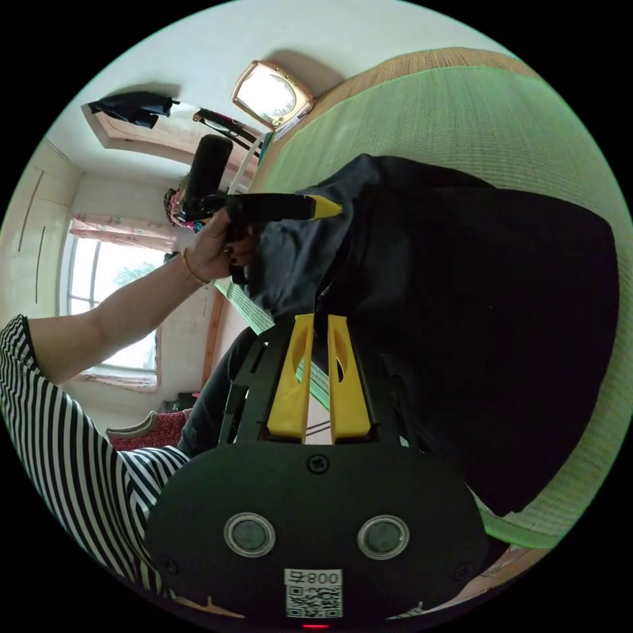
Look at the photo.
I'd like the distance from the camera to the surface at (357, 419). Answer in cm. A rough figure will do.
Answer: around 6 centimetres
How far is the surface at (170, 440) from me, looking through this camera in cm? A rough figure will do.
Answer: around 71 centimetres
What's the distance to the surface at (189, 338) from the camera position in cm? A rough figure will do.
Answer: around 336 centimetres
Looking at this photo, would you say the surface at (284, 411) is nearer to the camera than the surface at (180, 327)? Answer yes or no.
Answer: yes
